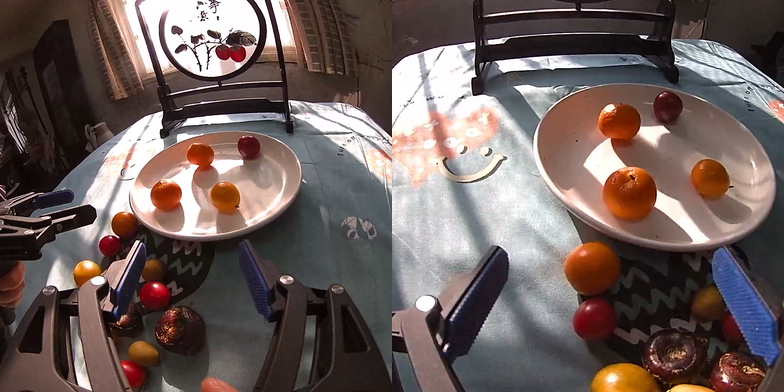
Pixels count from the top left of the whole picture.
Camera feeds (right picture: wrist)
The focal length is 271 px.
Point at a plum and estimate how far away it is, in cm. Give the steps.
Location: (667, 107)
Edges: (653, 101), (680, 114)
Apparent span = √((680 - 653)² + (114 - 101)²) = 30 px
Real span ≈ 3.8 cm
Depth = focal length · real span / apparent span = 271 · 3.8 / 30 = 34.3 cm
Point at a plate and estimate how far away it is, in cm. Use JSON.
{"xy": [751, 158], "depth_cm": 29.2}
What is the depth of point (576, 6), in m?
0.404
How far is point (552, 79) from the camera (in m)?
0.414
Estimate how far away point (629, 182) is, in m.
0.215
